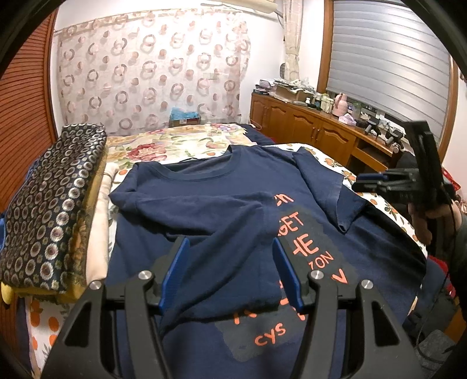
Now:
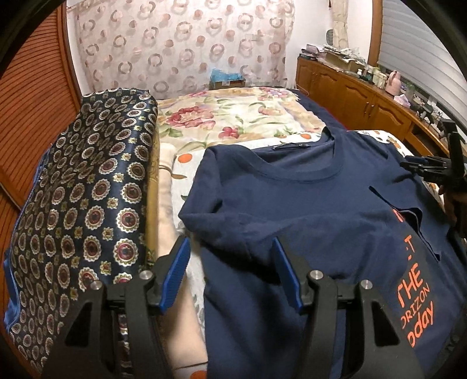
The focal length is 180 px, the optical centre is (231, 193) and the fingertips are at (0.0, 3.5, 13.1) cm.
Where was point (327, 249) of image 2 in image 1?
[193, 214]
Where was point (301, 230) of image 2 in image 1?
[175, 201]
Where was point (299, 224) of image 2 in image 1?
[175, 199]
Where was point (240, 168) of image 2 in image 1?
[152, 175]
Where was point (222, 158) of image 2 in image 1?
[141, 169]
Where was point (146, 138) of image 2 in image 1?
[92, 158]
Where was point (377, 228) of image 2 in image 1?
[247, 204]
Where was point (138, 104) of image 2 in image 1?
[95, 135]
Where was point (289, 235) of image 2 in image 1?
[166, 203]
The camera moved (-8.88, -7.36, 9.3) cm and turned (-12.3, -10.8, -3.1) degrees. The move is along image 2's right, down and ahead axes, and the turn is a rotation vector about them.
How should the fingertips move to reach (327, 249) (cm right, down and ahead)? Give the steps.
Match in image 1: (193, 214)
Lens distortion: too large to triangulate
Depth by eye: about 13.6 cm
Right of the camera: about 8.4 cm
Down from the camera: about 4.9 cm
Offset = (right, down, depth) - fingertips = (8.4, 4.9, 13.6) - (0.0, 3.5, 13.1) = (8.4, 1.4, 0.5) cm
Would closing now pinch that exact spot? no
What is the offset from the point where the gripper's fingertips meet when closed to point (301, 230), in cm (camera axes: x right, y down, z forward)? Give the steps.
Match in image 1: (175, 201)
Lens distortion: too large to triangulate
Depth by eye: about 14.8 cm
Right of the camera: about 6.2 cm
Down from the camera: about 3.2 cm
Offset = (right, down, depth) - fingertips = (6.2, 3.2, 14.8) - (0.0, 3.5, 13.1) = (6.2, -0.3, 1.7) cm
Would closing now pinch that exact spot? no
